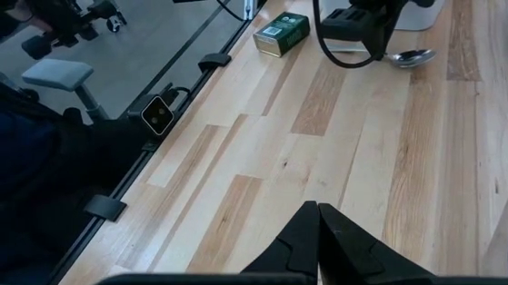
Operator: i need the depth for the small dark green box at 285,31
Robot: 47.9 cm
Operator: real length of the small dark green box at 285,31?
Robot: 9.5 cm
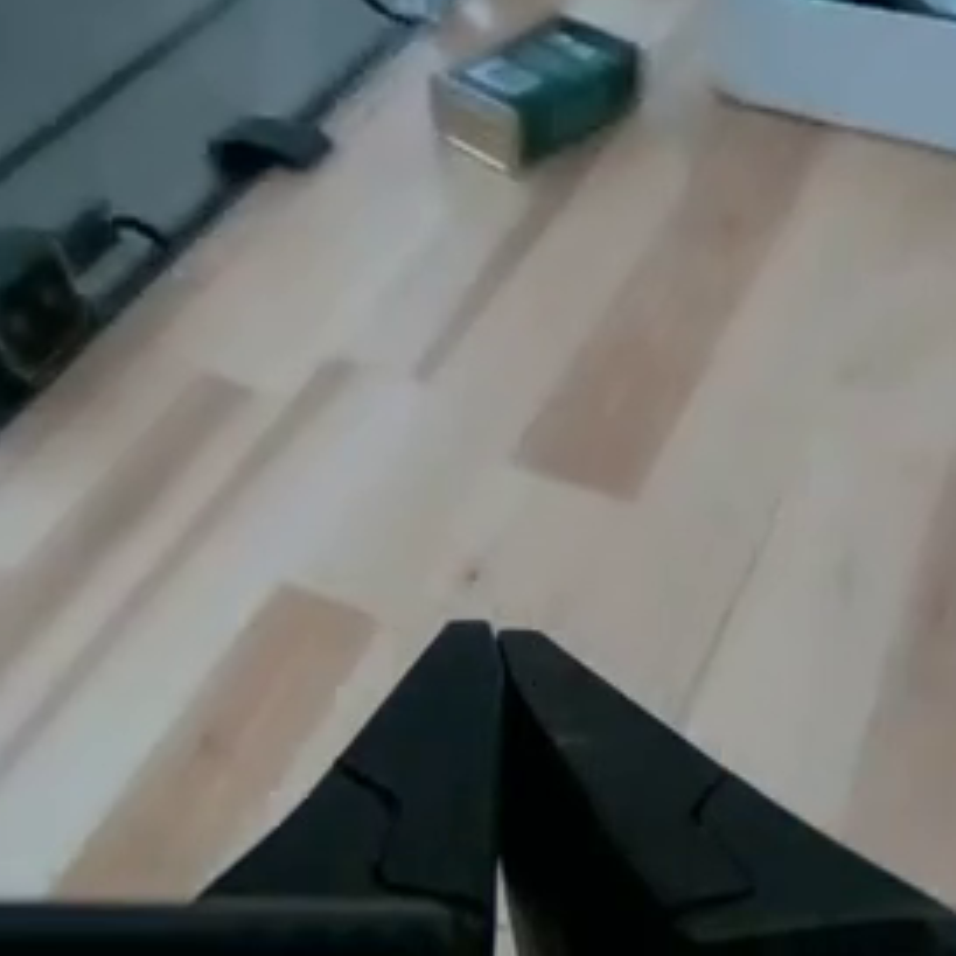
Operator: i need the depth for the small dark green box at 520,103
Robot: 49.3 cm
